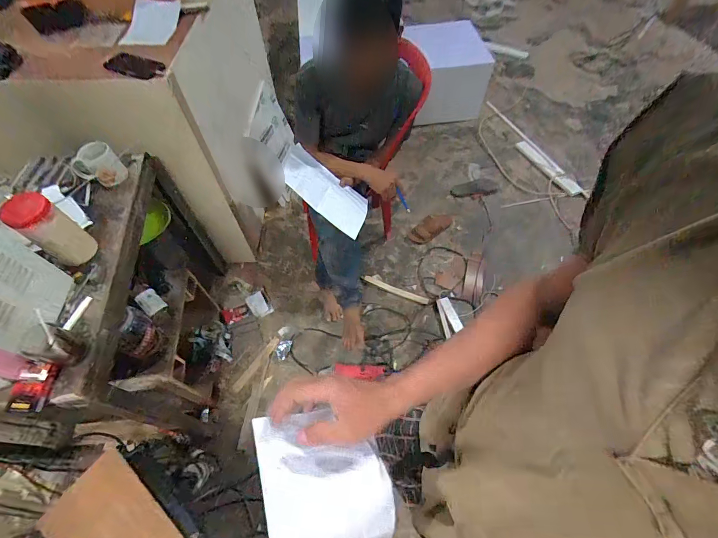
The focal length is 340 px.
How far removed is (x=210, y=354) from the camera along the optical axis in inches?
55.72

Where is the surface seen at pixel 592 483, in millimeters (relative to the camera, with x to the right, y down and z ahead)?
(139, 128, 205)

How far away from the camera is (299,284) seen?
165.4 cm

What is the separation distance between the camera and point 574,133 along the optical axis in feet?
7.441

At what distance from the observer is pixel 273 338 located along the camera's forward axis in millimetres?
1493

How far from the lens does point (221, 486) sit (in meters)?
1.219

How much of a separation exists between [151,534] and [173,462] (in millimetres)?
486

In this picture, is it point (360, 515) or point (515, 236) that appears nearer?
point (360, 515)

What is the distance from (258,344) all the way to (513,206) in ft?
4.768

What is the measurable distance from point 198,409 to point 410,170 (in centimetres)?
154.2

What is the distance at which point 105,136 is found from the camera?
1.312 meters

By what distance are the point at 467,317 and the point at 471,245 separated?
1.381 feet

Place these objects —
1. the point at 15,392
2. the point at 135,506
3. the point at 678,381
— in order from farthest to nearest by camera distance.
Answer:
the point at 135,506, the point at 15,392, the point at 678,381

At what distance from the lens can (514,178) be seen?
1.936 meters

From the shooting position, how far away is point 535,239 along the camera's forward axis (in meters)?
1.715

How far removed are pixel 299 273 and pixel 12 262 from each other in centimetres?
106.8

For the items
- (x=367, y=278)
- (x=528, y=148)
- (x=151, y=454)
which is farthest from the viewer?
(x=528, y=148)

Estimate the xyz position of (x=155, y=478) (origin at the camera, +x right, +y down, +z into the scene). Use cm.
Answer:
(-68.3, 70.4, 115.0)

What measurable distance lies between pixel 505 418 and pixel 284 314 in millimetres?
1333

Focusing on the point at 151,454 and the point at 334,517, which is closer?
the point at 334,517

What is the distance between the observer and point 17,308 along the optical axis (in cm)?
68.7

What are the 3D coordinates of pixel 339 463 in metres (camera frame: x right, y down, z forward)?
(-0.023, 0.235, 0.413)

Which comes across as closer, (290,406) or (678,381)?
(678,381)
